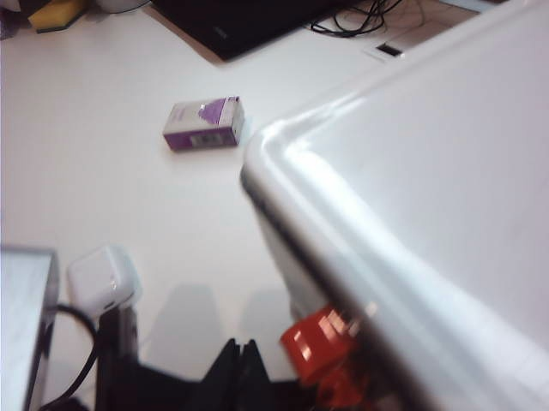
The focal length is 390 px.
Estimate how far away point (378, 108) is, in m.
0.140
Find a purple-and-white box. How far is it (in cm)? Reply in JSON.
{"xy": [210, 123], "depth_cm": 39.8}
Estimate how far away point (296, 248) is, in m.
0.113
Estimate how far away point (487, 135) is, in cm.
12.1
